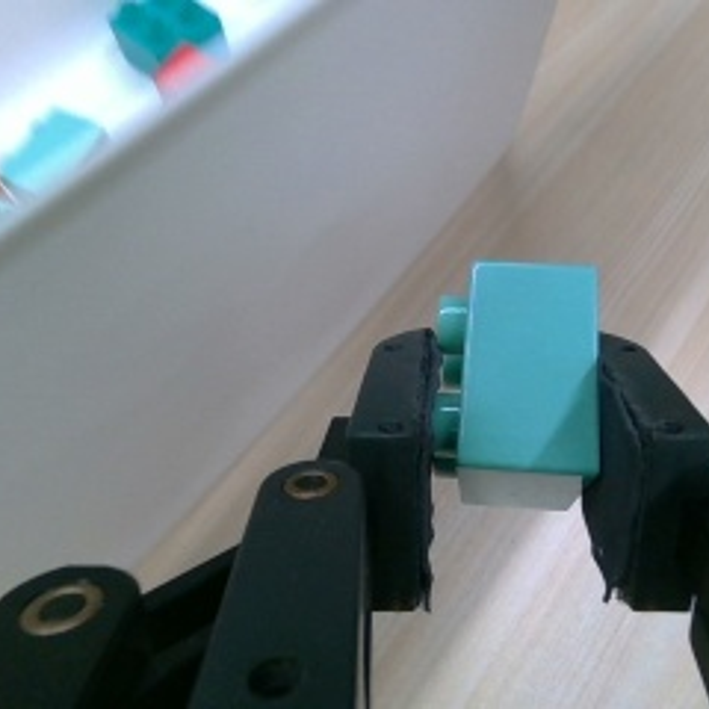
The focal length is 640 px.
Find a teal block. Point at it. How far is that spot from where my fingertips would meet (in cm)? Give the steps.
Where the fingertips would meet: pixel (510, 391), depth ≈ 11.2 cm
Teal block: pixel (518, 332), depth ≈ 9.8 cm
Ahead = object depth - fingertip depth = 9.8 - 11.2 = -1.4 cm
Right of the fingertips ≈ 0.0 cm
Down from the fingertips ≈ -1.0 cm
Straight-line distance = √(ahead² + right² + down²) = √((-1.4)² + 0.0² + (-1.0)²) = 1.7 cm
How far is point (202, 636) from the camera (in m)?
0.064
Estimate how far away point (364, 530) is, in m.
0.064
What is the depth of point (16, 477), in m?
0.086
